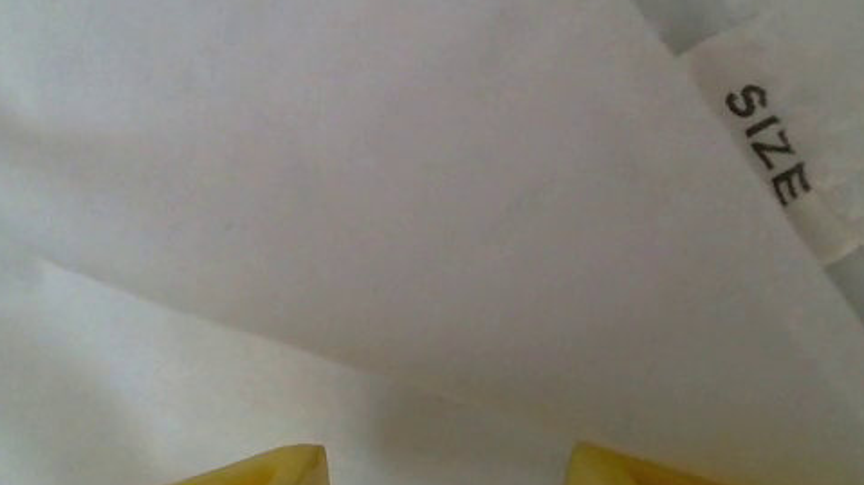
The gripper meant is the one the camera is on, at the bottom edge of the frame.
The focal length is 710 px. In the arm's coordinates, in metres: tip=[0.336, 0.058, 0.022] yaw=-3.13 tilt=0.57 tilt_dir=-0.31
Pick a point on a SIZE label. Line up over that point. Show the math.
SIZE label: pixel (767, 145)
Where the gripper would land: (483, 443)
Error right in the picture: about 0.033 m
Error up in the picture: about 0.047 m
Picture right, in the arm's axes = (cos(yaw), sin(yaw)) = (cos(-3.13), sin(-3.13)) = (-1.000, -0.012)
Picture up, in the arm's axes = (-sin(yaw), cos(yaw)) = (0.012, -1.000)
Move = error right * picture right + error up * picture up = 0.033 * (-1.000, -0.012) + 0.047 * (0.012, -1.000) = (-0.032, -0.047) m
Goal = tip + move = (0.336, 0.058) + (-0.032, -0.047) = (0.304, 0.011) m
Length of the move = sqrt((-0.032)^2 + (-0.047)^2) = 0.057 m
Already lined up (within 0.02 m)? 0.057 >= 0.02, so no
